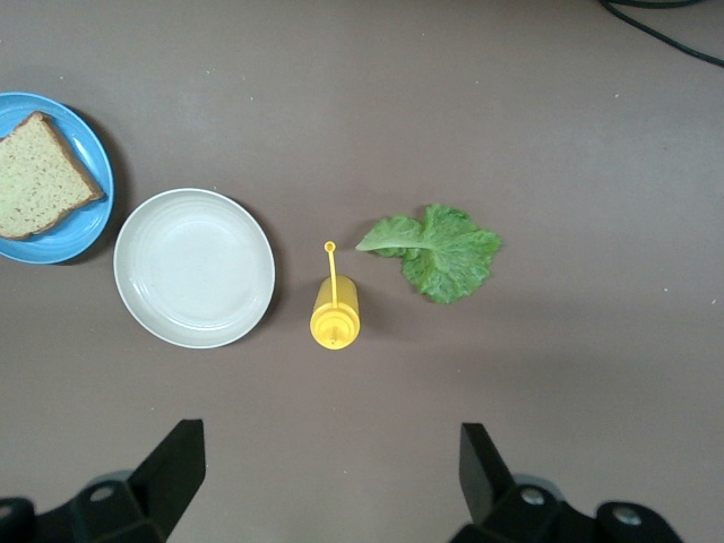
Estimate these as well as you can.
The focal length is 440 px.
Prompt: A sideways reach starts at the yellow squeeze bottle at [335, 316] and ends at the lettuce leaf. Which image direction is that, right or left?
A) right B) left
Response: A

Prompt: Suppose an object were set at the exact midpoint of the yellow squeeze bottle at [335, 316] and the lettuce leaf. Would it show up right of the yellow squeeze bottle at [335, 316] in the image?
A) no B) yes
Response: B

